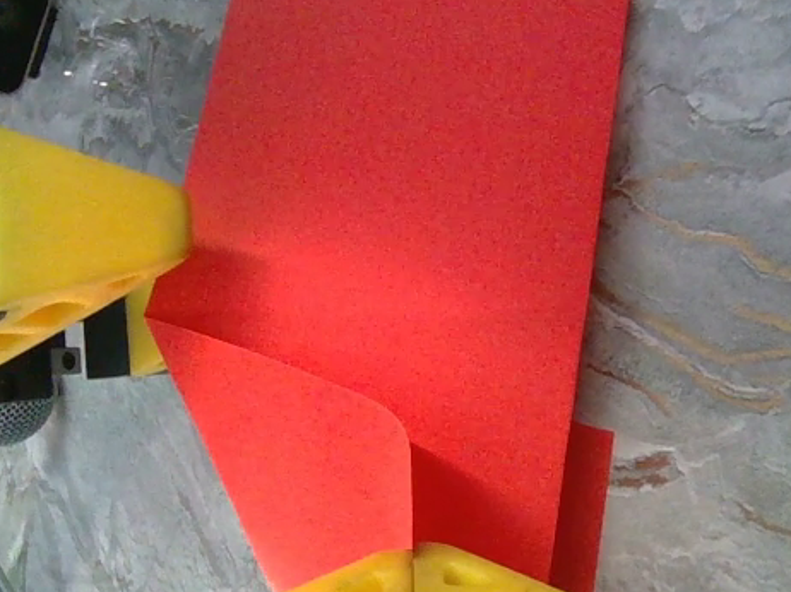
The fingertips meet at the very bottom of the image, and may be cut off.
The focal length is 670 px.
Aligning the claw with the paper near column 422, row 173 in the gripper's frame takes 0.003 metres to the right and 0.039 metres up.
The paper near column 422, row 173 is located 0.091 metres from the end effector's fingertips.
